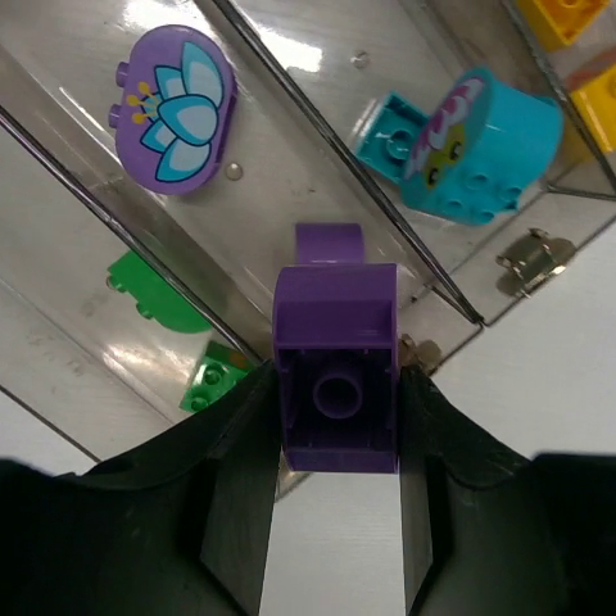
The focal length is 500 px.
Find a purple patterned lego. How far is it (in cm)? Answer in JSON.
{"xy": [171, 118], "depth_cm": 19.2}
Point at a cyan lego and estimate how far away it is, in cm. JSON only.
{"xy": [461, 163], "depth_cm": 17.8}
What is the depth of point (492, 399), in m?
0.296
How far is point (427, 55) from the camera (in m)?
0.231
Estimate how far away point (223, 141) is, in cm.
21.9
